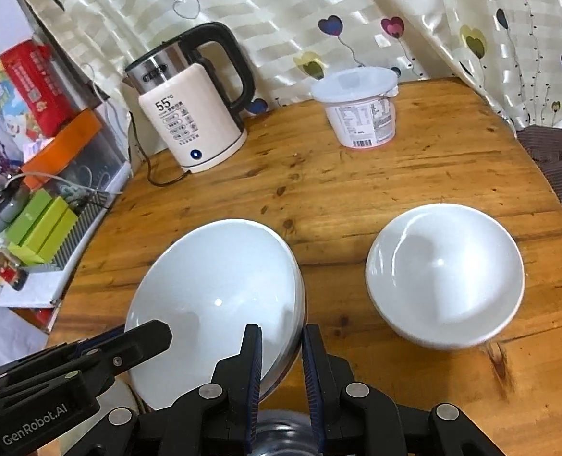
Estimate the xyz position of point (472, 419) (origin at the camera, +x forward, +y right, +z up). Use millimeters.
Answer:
(140, 136, -129)

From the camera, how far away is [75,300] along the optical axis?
41.8cm

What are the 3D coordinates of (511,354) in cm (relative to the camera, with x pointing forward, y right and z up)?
(15.7, 17.6, -9.0)

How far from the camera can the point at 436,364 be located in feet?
0.592

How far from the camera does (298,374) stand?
0.218m

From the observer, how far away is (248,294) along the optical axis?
175 mm

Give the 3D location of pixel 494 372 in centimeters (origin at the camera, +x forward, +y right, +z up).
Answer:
(15.5, 15.8, -10.1)

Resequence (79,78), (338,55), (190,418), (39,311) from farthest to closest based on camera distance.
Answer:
(39,311) > (79,78) > (338,55) > (190,418)

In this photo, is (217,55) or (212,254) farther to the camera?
(217,55)

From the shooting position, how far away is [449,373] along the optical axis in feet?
0.562

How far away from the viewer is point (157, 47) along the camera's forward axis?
378mm

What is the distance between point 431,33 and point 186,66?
41.1 centimetres

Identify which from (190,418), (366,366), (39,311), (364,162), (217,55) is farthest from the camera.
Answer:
(39,311)

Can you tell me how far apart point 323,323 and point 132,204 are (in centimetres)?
48.5

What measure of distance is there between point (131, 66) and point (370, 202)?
0.423m

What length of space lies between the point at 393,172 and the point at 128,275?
15.48 inches

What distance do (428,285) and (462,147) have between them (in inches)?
9.06

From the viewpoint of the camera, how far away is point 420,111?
0.411 metres

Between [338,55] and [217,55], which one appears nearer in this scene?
[217,55]

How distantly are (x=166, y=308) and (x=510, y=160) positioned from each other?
0.398m

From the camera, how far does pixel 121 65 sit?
530 mm

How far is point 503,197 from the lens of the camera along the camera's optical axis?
9.86 inches

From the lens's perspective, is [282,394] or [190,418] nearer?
[190,418]
